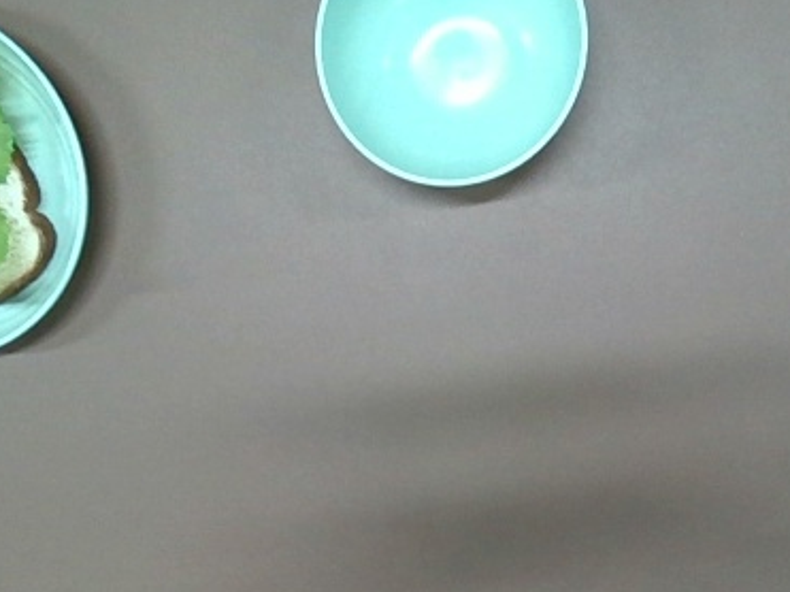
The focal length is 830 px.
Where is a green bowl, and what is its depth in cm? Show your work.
Position in the image: (454, 28)
Edge pixels: (316, 41), (586, 41)
Size in the image = 586 - 316 = 270 px
Physical size ~ 13.3 cm
Depth = focal length * physical size / size in the image = 830 * 13.3 / 270 = 40.9 cm
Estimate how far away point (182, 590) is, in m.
0.527
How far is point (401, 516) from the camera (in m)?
0.507
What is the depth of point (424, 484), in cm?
50.2
